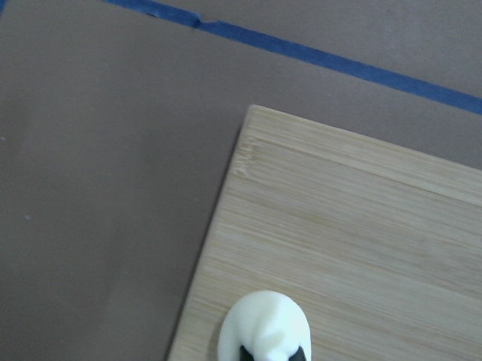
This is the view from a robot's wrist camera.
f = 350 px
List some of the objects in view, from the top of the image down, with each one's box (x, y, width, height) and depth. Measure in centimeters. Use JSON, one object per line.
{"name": "blue tape", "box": [105, 0, 377, 115], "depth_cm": 20.9}
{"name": "wooden cutting board", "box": [169, 106, 313, 255], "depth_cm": 17.9}

